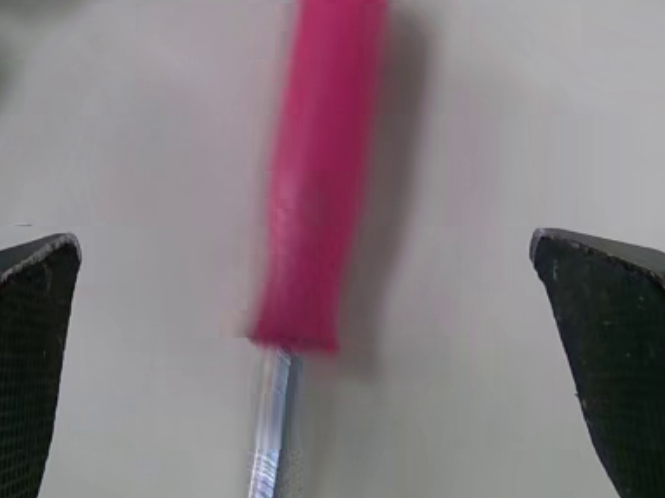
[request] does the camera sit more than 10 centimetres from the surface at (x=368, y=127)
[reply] Yes
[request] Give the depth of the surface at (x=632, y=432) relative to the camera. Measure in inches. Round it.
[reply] Roughly 3 inches
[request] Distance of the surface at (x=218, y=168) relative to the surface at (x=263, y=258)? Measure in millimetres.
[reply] Roughly 22 millimetres
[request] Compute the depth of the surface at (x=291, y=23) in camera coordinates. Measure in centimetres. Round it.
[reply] Roughly 15 centimetres
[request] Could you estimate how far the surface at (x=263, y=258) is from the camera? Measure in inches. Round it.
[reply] Roughly 5 inches
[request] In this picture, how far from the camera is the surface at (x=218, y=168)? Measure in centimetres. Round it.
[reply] Roughly 14 centimetres
